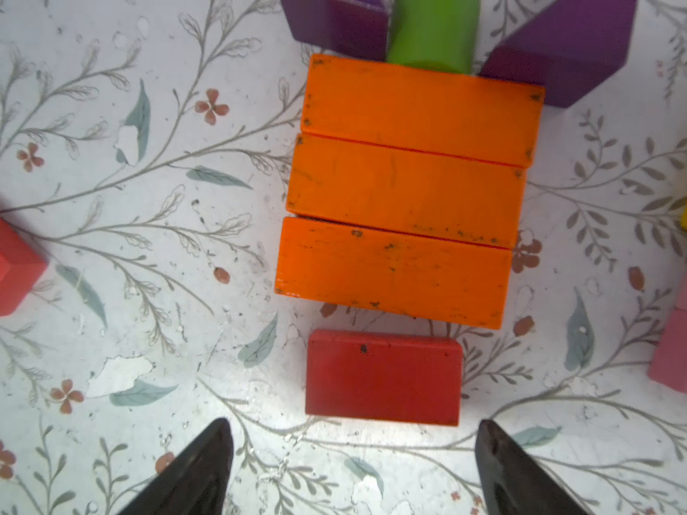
In this image, is the green cylinder less than 98 mm from the tips of the fingers? Return a boolean. Answer: False
What lateral offset do the fingertips have to make up to be aligned with the red block at 374,376? Tell me briefly. Answer: 7 mm right to line up with the red block at 374,376.
How far must the end effector move forward until its tips are level with the red block at 374,376? Tell me briefly. Answer: Approximately 26 mm.
